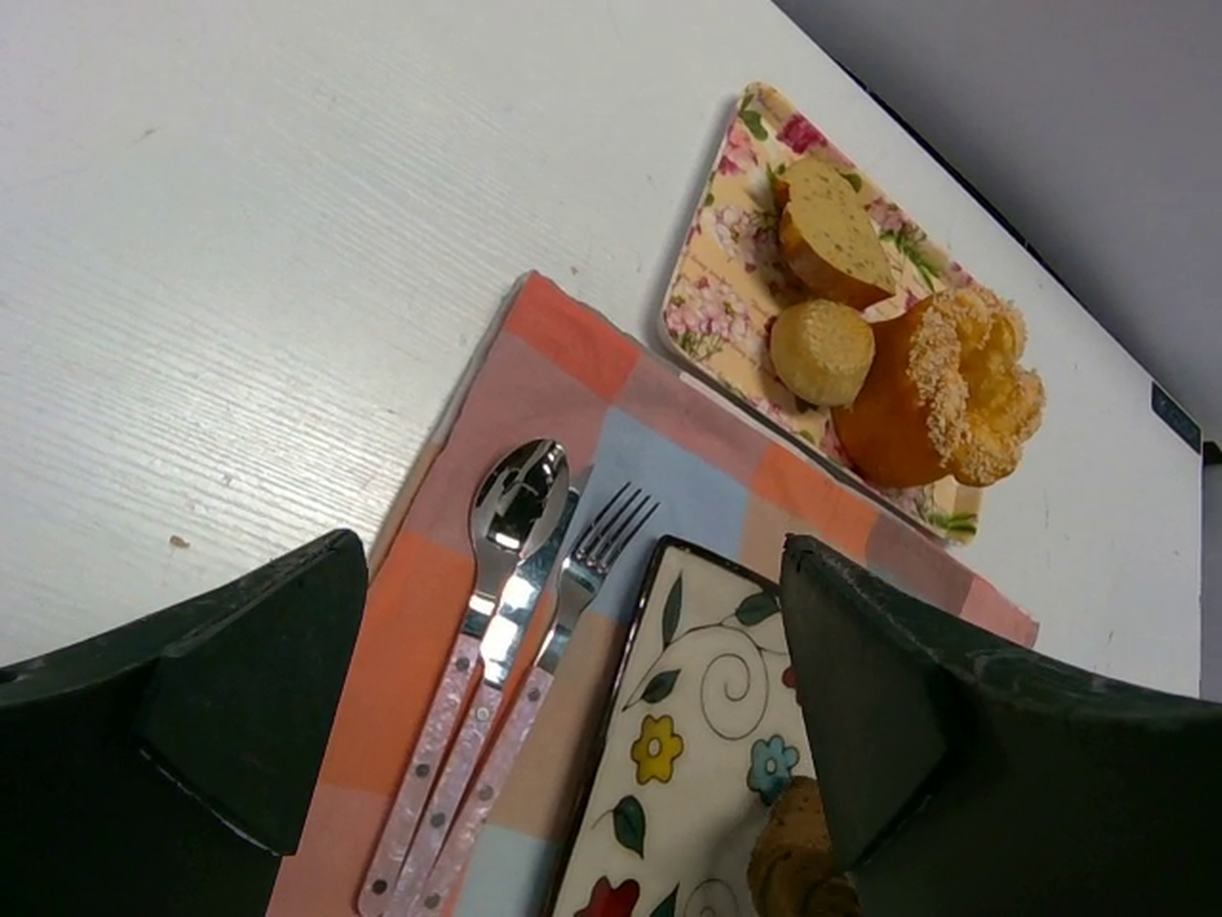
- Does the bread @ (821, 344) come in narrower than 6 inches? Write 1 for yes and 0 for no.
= 1
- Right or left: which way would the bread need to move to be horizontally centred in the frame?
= left
